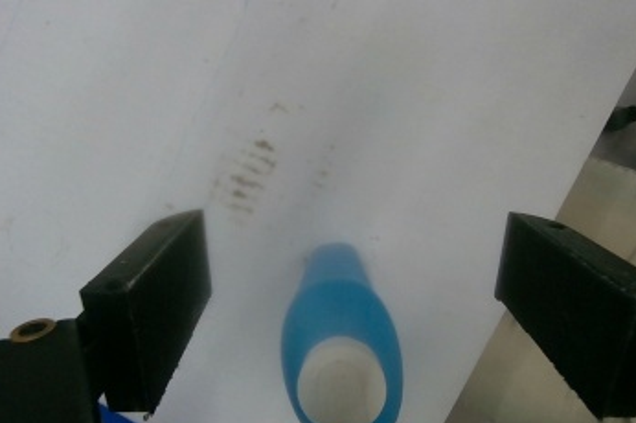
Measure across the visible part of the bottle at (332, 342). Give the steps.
True size: about 4.9 cm
Opposite edges: (282, 342), (397, 342)
Size in pixels = 397 - 282 = 115 px
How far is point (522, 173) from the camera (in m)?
0.320
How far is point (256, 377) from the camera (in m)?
0.338
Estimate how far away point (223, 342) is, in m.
0.339
